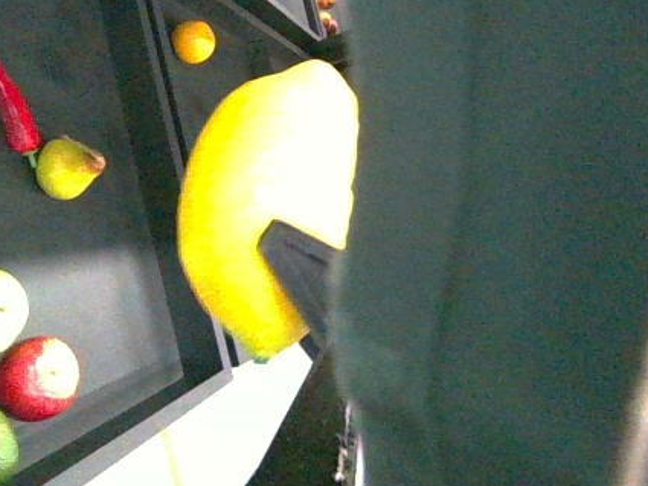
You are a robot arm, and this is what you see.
Seen from the camera, the point at column 19, row 104 lies at a depth of 66.6cm.
In this image, the depth of the point at column 439, row 450 is roughly 7.8cm.
In this image, the depth of the point at column 542, row 284 is roughly 6.4cm.
